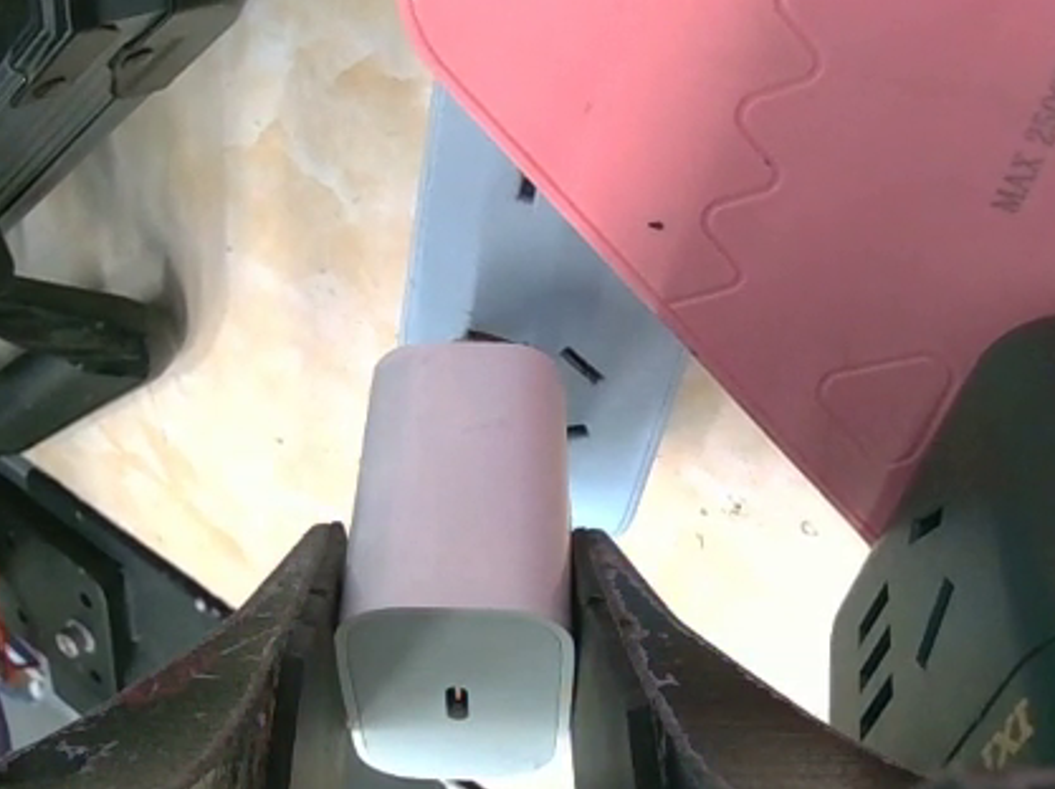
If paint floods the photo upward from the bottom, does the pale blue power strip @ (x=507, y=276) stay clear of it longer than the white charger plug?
yes
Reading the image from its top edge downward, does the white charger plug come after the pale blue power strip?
yes
